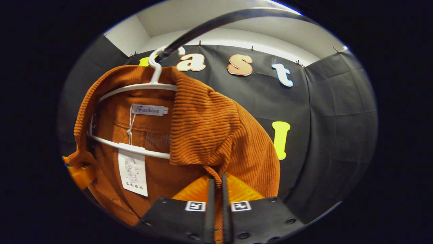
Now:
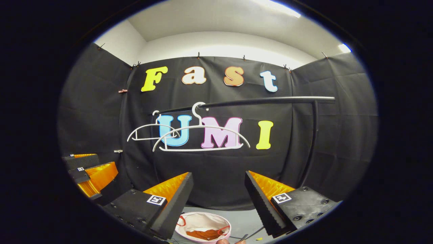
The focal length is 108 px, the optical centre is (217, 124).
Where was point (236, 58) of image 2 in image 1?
[243, 48]
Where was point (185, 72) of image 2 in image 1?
[181, 59]
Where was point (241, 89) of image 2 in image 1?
[249, 79]
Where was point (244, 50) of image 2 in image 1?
[252, 44]
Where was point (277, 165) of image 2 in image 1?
[291, 181]
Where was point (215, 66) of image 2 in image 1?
[218, 54]
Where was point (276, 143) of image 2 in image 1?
[293, 152]
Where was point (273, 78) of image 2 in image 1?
[287, 71]
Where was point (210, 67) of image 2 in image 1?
[212, 55]
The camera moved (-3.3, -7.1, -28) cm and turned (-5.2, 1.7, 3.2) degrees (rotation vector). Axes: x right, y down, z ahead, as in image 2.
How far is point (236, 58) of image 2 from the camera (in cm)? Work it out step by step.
Same point in image 1: (243, 48)
Lens distortion: too large to triangulate
Depth by eye ≈ 97.1 cm
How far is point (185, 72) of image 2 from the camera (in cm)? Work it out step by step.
Same point in image 1: (181, 59)
Lens distortion: too large to triangulate
Depth by eye ≈ 91.4 cm
